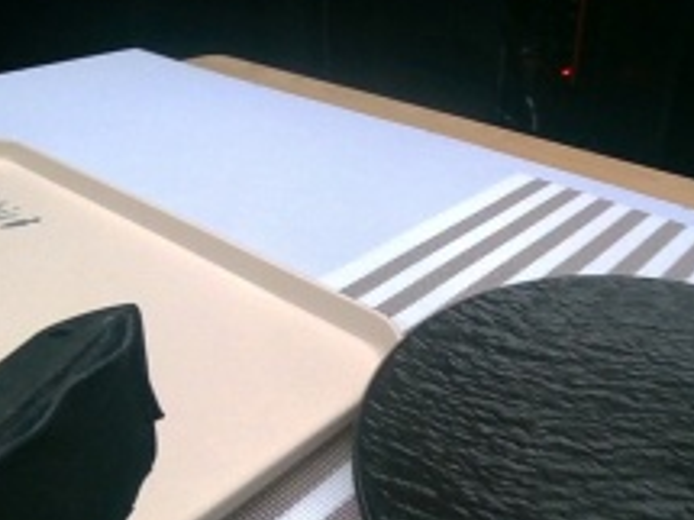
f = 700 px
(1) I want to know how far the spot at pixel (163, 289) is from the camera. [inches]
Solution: Depth: 13.2 in.
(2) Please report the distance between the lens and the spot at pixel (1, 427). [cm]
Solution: Looks like 6.5 cm.
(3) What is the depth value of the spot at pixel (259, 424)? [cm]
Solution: About 25.1 cm.
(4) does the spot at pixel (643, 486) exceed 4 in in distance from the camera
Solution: Yes
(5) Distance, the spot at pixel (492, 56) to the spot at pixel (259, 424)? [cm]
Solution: roughly 187.3 cm
